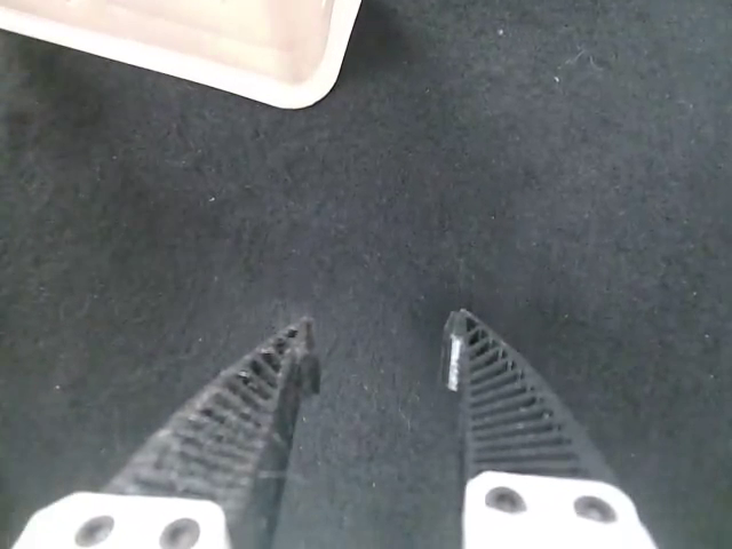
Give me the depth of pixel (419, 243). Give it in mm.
194 mm
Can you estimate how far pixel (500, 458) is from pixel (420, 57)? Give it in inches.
6.4 in
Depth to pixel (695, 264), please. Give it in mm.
194 mm
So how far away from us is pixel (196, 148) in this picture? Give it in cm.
19.8 cm
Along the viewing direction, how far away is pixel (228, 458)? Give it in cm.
8.9 cm
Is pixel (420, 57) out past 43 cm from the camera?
no
